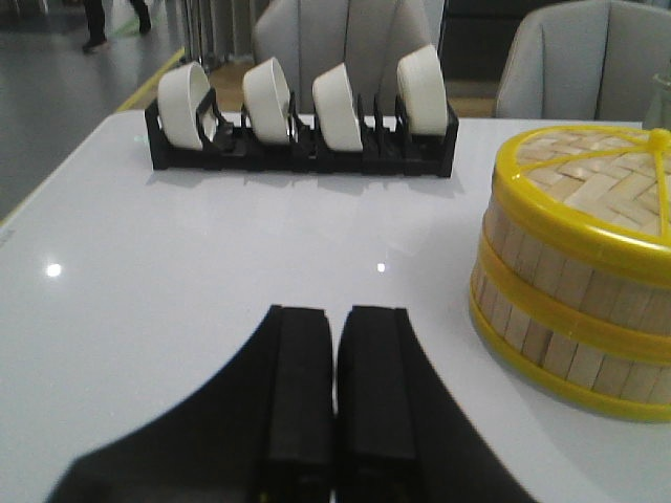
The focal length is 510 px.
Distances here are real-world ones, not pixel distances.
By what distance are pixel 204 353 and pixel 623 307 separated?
0.302 metres

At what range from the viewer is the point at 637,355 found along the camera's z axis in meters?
0.344

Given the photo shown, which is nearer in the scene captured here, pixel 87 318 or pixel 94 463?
pixel 94 463

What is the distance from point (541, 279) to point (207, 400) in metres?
0.330

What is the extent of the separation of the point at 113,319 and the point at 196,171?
294mm

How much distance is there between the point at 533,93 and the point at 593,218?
2.375ft

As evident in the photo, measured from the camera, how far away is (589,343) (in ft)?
1.167

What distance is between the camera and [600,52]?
1.023m

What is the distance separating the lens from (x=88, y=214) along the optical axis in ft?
1.934

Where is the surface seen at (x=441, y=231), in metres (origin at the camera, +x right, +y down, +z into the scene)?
(0.120, 0.003, 0.585)

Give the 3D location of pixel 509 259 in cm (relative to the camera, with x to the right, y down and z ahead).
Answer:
(13.1, 2.4, 39.2)

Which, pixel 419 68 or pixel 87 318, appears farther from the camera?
pixel 419 68

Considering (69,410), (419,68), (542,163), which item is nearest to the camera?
(69,410)

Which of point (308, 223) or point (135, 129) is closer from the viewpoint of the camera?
point (308, 223)

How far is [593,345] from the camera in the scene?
0.355 metres

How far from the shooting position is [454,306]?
472 mm

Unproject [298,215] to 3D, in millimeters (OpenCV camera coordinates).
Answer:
(-45, -15, 604)

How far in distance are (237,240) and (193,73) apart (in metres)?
0.268

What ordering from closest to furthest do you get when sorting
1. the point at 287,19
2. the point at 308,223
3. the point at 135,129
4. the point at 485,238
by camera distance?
the point at 485,238 < the point at 308,223 < the point at 135,129 < the point at 287,19

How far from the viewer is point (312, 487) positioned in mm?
73

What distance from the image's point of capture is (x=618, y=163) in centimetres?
37.1

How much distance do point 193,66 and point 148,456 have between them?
0.684 metres

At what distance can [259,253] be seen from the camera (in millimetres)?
535
